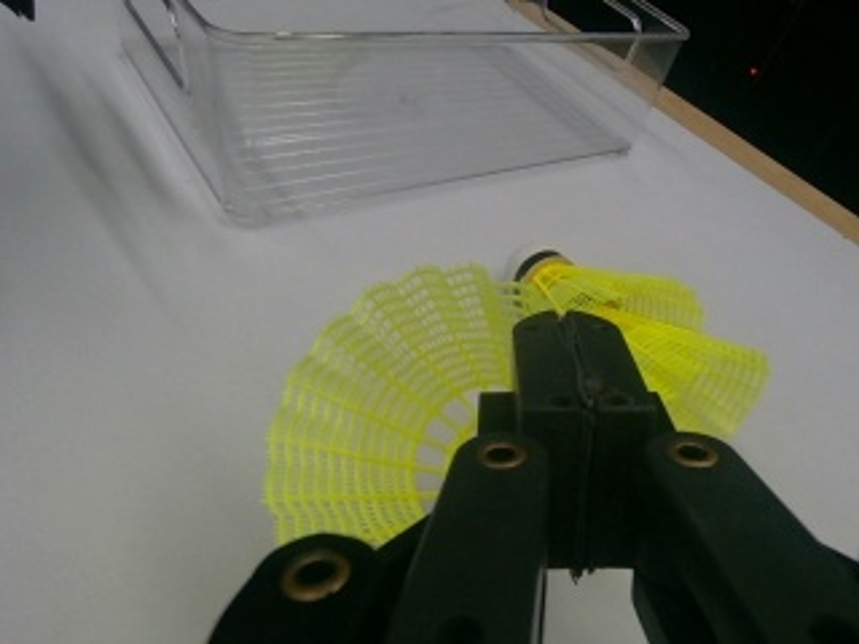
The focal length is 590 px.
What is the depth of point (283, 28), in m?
0.370
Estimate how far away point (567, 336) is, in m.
0.103
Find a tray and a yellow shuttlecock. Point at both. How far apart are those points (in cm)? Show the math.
Tray: pixel (336, 100), depth: about 22.2 cm
Yellow shuttlecock: pixel (672, 355), depth: about 17.8 cm
Offset in the image plane: about 15.0 cm
Depth offset = 22.2 - 17.8 = 4.4 cm
Straight-line distance = sqrt(offset in the image plane^2 + depth offset^2) = sqrt(15.0^2 + 4.4^2) = 15.6 cm
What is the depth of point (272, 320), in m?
0.209
